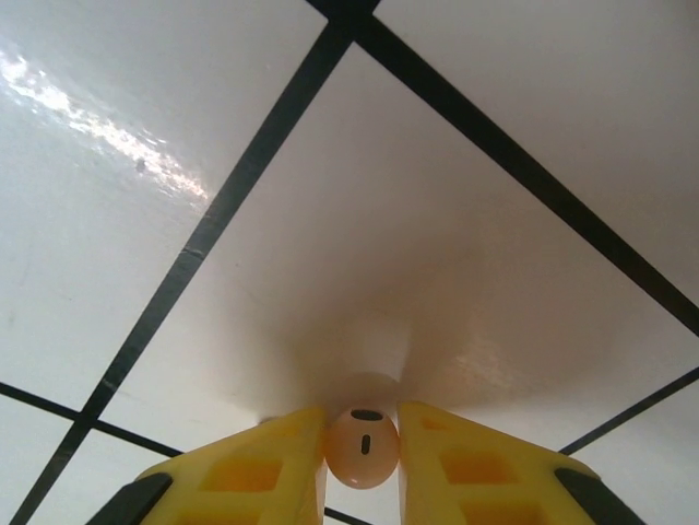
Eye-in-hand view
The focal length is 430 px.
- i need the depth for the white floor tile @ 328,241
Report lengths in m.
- 0.073 m
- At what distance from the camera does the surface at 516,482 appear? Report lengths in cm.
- 6.0 cm
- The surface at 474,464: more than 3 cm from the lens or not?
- Yes
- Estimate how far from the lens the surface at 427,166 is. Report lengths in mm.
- 66 mm
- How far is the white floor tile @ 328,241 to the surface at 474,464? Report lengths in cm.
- 4.4 cm
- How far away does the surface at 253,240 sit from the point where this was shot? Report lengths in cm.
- 7.3 cm
